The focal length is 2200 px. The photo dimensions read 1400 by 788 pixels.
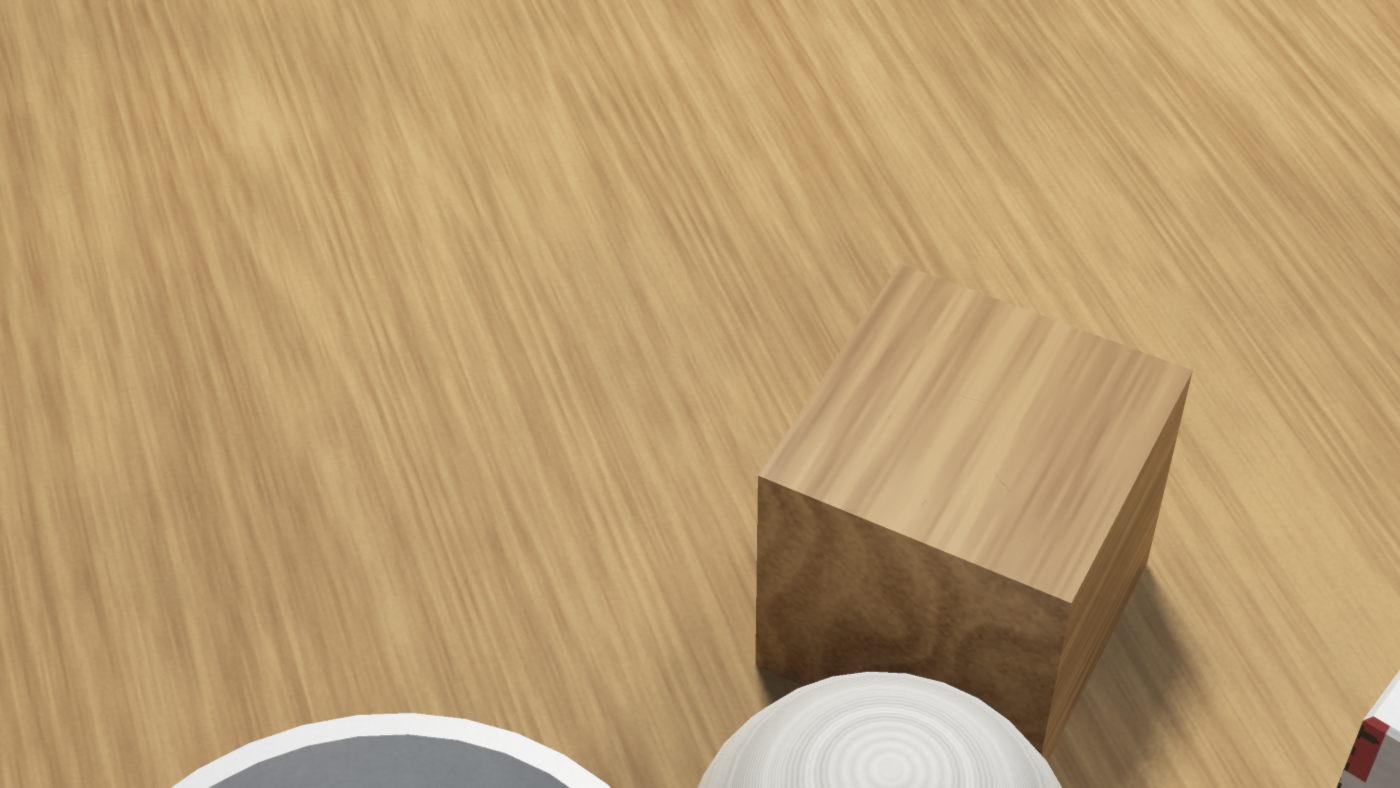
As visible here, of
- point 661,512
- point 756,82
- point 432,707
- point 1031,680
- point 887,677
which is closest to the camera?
point 887,677

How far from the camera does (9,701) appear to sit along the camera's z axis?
36.3 centimetres

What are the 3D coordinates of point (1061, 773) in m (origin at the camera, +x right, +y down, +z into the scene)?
(0.058, 0.061, 0.351)

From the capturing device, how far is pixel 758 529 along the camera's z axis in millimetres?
338

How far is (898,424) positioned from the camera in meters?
0.334

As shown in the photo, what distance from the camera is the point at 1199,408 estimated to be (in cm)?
40.2

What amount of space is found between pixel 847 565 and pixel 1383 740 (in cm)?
9.0

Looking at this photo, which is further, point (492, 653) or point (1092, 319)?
point (1092, 319)

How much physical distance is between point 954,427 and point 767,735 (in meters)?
0.062

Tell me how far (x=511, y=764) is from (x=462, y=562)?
0.383 ft

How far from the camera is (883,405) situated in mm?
337

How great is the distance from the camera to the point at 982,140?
0.450 meters

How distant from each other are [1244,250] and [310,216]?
184 mm

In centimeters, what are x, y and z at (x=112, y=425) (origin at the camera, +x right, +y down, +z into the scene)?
(-10.7, 0.6, 40.2)

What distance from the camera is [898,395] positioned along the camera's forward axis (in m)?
0.338

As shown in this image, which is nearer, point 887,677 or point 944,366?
point 887,677

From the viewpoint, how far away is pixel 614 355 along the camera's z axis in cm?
41.2
